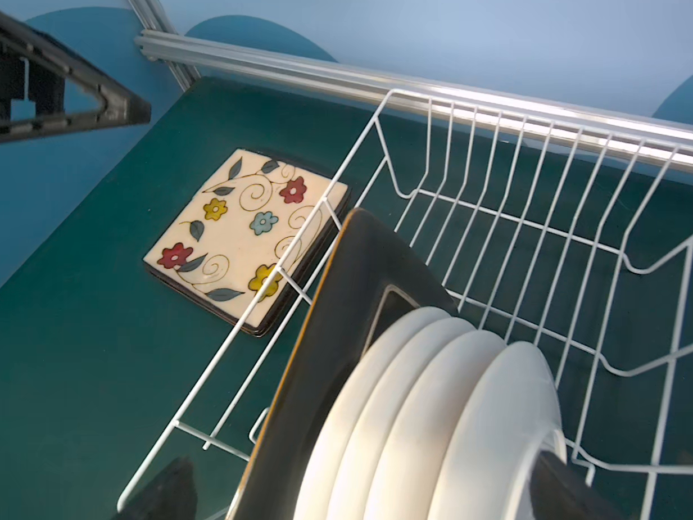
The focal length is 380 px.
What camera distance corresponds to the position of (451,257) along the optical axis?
43.2 cm

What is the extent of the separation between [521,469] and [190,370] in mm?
368

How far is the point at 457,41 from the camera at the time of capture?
1.477 feet

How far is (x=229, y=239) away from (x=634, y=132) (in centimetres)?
47.2

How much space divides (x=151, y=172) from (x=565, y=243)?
62.5cm

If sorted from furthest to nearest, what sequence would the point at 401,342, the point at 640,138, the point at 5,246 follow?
the point at 5,246 > the point at 640,138 > the point at 401,342

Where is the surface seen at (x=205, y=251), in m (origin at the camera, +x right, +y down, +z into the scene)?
(-0.191, -0.011, 0.516)

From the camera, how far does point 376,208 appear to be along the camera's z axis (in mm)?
495

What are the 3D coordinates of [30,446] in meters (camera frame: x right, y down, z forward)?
(-0.366, 0.202, 0.440)

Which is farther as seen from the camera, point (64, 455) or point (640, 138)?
point (64, 455)

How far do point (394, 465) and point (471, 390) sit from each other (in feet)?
0.186

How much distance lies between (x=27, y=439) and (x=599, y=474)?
1.977ft

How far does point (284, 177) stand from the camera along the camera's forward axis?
0.548 metres

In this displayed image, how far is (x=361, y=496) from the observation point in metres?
0.186

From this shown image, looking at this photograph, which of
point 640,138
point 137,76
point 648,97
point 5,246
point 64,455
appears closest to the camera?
point 640,138

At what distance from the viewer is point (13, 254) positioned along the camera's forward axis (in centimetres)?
61.5

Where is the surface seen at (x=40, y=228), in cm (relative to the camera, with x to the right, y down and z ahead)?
(-50.9, -4.9, 63.6)

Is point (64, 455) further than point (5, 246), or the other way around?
point (5, 246)

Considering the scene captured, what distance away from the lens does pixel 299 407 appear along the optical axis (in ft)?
0.649

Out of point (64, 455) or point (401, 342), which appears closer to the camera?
point (401, 342)

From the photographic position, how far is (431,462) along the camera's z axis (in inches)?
7.30

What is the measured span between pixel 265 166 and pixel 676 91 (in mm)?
490

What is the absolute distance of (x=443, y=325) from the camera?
9.52 inches
